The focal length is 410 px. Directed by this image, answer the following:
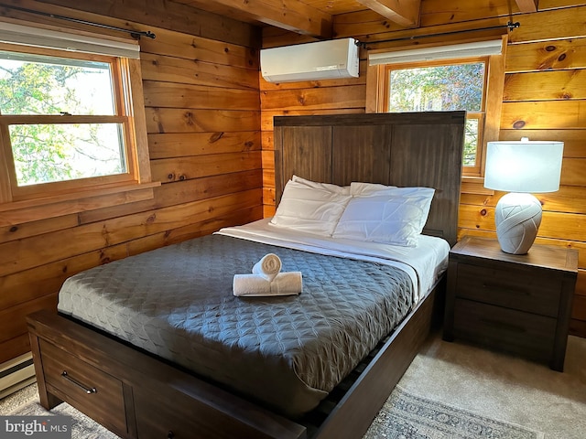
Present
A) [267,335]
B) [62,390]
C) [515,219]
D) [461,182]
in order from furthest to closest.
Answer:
[461,182] > [515,219] > [62,390] > [267,335]

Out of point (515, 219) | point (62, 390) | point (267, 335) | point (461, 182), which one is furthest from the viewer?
point (461, 182)

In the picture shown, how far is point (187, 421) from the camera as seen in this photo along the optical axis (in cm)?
146

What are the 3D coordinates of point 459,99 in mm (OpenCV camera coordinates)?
(1194, -865, 2945)

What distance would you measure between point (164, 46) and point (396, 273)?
2.24m

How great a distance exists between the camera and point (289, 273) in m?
1.92

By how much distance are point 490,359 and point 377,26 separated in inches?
97.0

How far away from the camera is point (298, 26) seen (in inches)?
120

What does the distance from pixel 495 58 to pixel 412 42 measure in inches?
23.5

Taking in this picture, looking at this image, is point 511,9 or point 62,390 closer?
point 62,390

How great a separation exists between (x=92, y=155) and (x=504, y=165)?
2.55 metres

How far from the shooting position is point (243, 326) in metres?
1.59

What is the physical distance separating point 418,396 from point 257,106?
9.23ft

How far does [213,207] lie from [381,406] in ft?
7.03

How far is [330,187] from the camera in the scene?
130 inches

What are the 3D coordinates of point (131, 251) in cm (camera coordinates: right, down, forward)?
(-114, 22, 289)

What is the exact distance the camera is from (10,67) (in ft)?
7.23

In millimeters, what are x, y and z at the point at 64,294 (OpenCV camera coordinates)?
(-1153, 377, 2068)

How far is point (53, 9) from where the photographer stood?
2.27 meters

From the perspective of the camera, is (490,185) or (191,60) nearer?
(490,185)

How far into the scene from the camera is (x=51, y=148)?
2424 mm

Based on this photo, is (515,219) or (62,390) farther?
(515,219)

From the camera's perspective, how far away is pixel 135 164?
284cm
